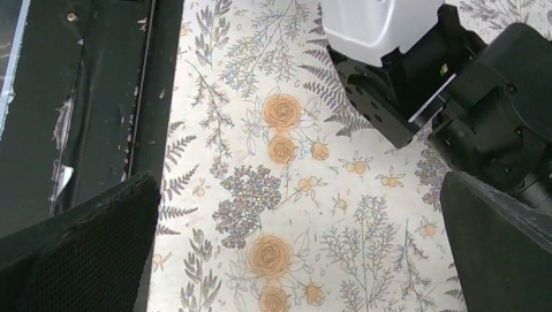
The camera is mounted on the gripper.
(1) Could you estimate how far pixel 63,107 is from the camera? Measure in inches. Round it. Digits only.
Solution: 20
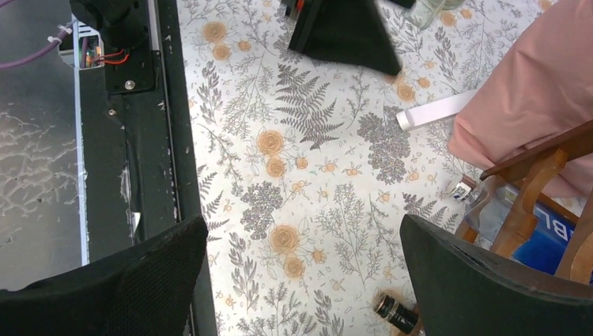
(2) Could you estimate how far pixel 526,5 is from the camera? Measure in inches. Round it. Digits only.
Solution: 25
